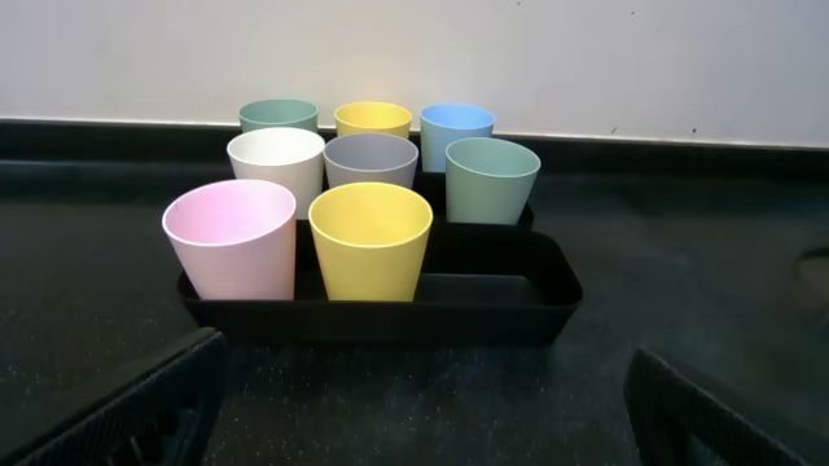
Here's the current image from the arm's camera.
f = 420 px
Estimate the stored yellow cup at pixel <369, 218>'s real width, not how big it looks in the image. Answer in inches. Format: JSON
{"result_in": 2.7}
What's the grasp width for the green cup at pixel <485, 176>? Answer in inches. Format: JSON
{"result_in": 2.7}
The blue cup at pixel <470, 117> and the black tray at pixel <499, 289>: distance? Answer in inches. Format: JSON
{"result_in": 7.6}
The black tray at pixel <499, 289> — depth? Answer in inches. Format: JSON
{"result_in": 13.2}
Depth reading at the stored yellow cup at pixel <369, 218>? Answer in inches. Format: JSON
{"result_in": 11.4}
